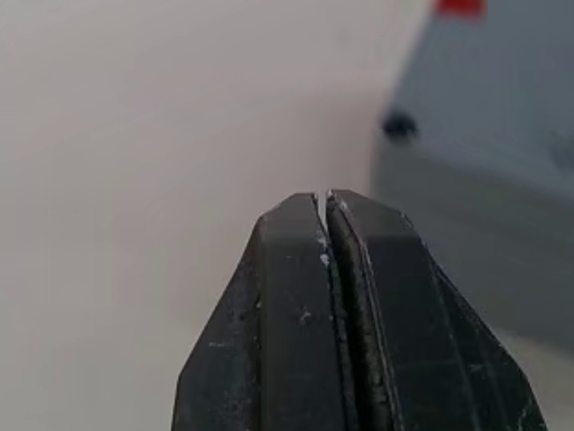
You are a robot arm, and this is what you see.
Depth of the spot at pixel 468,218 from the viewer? 145 mm
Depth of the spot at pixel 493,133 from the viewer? 135 mm
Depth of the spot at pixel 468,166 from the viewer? 133 mm
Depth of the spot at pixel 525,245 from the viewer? 146 mm
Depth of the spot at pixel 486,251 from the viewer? 152 mm
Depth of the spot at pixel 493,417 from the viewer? 63 mm
